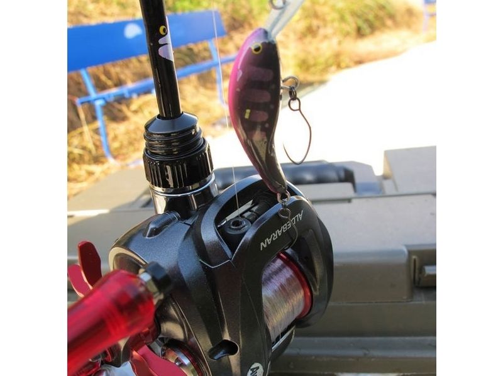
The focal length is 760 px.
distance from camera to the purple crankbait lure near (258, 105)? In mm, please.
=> From the lens, the purple crankbait lure near (258, 105) is about 179 mm away.
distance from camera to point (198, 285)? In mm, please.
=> From the lens, point (198, 285) is about 193 mm away.
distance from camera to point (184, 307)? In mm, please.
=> From the lens, point (184, 307) is about 193 mm away.
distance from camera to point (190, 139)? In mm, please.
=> From the lens, point (190, 139) is about 207 mm away.
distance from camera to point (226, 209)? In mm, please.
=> From the lens, point (226, 209) is about 210 mm away.
